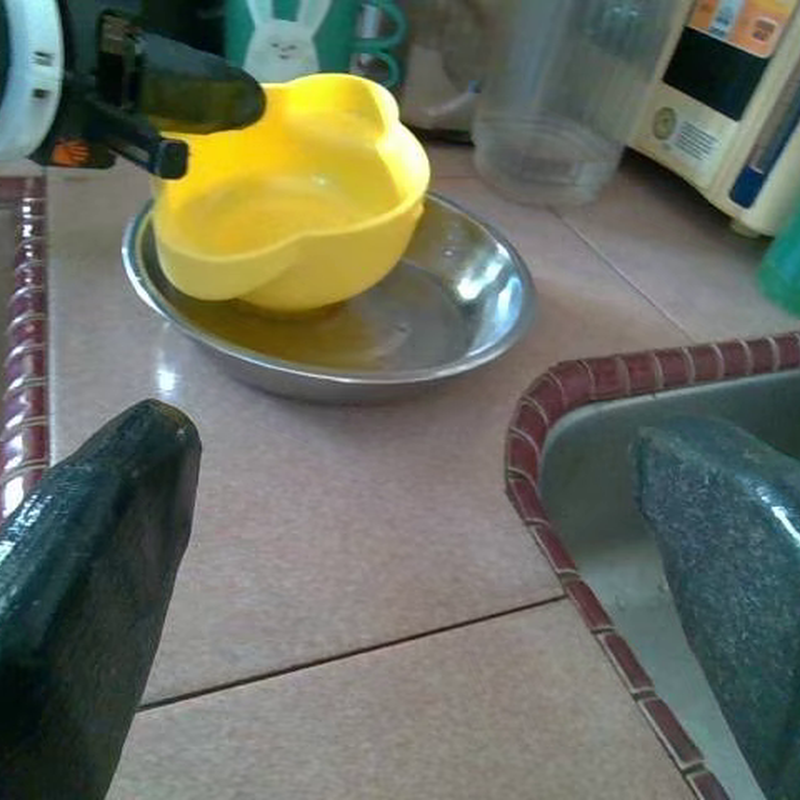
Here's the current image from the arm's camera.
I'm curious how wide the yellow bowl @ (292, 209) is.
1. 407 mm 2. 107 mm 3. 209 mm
2. 107 mm
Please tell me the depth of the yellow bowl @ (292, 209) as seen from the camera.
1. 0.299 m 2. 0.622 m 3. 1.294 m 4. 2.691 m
1. 0.299 m
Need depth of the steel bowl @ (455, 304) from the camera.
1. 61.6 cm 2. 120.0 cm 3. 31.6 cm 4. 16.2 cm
3. 31.6 cm
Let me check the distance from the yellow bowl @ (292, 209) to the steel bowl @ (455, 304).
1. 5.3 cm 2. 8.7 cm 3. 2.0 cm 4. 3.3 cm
2. 8.7 cm
